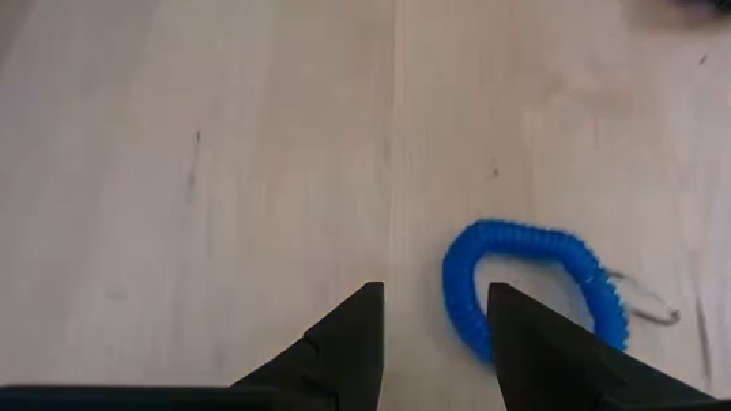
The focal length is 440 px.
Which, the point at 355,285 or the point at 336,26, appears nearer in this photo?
the point at 355,285

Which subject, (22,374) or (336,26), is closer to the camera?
(22,374)

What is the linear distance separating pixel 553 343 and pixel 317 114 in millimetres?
150

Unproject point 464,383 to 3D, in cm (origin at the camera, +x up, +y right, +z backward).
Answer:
(-6.2, 3.5, -15.0)

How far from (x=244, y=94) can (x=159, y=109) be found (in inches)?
1.40

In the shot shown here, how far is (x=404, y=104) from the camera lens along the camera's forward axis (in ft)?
0.660

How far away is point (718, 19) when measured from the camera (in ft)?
0.777

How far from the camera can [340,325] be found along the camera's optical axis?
0.078 metres

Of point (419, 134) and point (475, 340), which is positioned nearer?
point (475, 340)

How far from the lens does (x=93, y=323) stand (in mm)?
155

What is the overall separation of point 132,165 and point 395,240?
0.109 metres

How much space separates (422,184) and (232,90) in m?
0.094

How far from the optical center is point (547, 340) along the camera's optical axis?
7.1 cm

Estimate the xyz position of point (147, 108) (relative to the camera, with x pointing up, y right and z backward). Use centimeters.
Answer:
(4.1, -9.2, -19.4)

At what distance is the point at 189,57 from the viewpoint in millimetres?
207

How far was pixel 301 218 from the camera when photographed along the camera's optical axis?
175 mm

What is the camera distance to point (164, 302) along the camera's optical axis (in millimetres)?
159

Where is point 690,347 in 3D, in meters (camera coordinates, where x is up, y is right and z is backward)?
(-0.054, 0.125, -0.158)

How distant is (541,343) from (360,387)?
3.2cm

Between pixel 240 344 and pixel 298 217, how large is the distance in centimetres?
5.2

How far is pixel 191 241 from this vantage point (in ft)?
0.555
